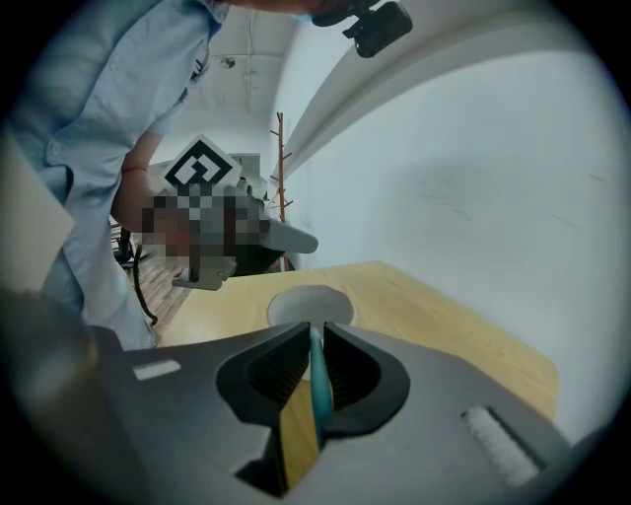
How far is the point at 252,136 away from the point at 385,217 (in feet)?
11.403

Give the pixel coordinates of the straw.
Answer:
(317, 380)

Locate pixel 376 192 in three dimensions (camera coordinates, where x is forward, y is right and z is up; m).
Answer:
(0.506, 0.217, 0.209)

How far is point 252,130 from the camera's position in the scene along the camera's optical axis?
8.270 ft

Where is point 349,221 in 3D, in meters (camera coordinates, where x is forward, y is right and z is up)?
(0.691, 0.155, 0.135)

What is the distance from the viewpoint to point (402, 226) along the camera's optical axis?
42.1cm

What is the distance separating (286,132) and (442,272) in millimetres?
1400

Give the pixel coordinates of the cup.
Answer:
(311, 307)

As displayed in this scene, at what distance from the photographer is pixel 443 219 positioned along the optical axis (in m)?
0.299

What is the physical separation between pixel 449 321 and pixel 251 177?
6024mm

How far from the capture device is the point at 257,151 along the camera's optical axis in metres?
2.700

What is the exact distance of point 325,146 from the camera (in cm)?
80.7

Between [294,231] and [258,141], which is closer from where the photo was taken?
[294,231]

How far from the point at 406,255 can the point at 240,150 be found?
3.541 meters

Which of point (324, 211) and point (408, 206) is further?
point (324, 211)

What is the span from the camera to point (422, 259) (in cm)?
36.7

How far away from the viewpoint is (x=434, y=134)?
0.264m

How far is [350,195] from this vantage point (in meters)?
0.656

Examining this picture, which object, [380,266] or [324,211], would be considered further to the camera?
[324,211]
